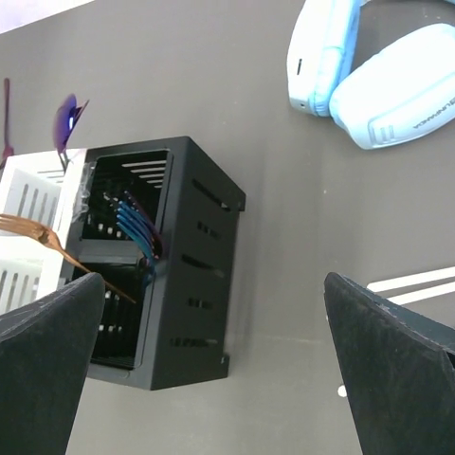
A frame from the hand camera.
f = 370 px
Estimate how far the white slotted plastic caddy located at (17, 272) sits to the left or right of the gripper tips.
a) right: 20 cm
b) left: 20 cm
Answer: b
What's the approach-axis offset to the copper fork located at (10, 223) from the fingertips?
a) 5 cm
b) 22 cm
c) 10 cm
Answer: c
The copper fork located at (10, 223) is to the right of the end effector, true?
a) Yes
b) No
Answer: b
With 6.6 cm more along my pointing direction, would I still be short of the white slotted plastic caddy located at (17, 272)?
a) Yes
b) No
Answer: a
